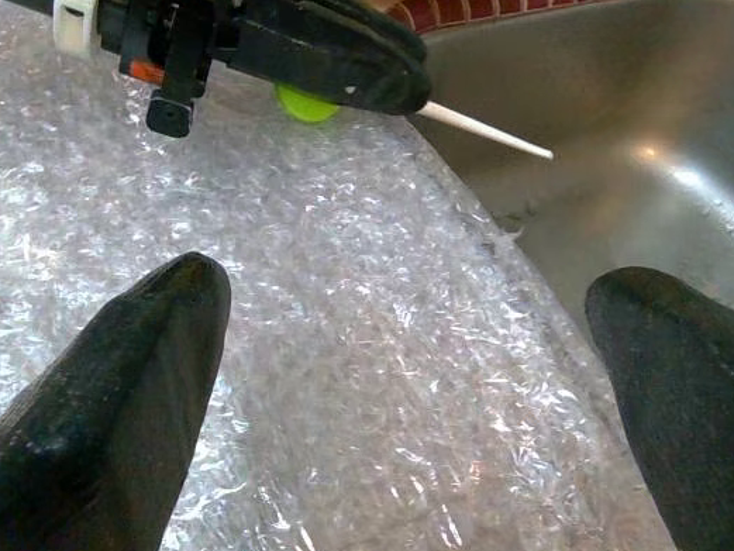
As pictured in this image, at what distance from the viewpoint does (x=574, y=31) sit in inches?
13.44

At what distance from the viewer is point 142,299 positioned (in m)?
0.078

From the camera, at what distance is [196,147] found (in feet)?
0.599

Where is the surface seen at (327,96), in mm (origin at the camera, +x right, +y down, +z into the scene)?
(-13, -61, 188)

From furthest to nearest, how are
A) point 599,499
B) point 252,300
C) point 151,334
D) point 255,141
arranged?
point 255,141 > point 252,300 > point 599,499 > point 151,334

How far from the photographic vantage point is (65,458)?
56 millimetres

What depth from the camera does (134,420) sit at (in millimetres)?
64

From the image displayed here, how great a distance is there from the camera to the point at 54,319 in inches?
5.63

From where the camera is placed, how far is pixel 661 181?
0.439m

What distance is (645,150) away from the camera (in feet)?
1.433

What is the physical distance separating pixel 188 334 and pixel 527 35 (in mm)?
313

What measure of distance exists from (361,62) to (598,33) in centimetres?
24.2

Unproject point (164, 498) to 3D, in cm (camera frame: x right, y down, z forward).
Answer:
(-2.6, 2.9, 7.4)

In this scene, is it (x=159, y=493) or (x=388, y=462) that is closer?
(x=159, y=493)

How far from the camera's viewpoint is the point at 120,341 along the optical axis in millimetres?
69

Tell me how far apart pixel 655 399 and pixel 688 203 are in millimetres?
414

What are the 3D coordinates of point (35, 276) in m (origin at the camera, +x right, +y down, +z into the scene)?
(-0.089, 0.000, 0.150)

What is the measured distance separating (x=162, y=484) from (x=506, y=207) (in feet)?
1.245

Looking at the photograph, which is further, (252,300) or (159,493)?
(252,300)

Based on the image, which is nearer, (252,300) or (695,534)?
(695,534)

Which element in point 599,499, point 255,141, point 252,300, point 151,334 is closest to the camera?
point 151,334

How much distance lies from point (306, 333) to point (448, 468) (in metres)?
0.048

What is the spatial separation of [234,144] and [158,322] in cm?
12.3
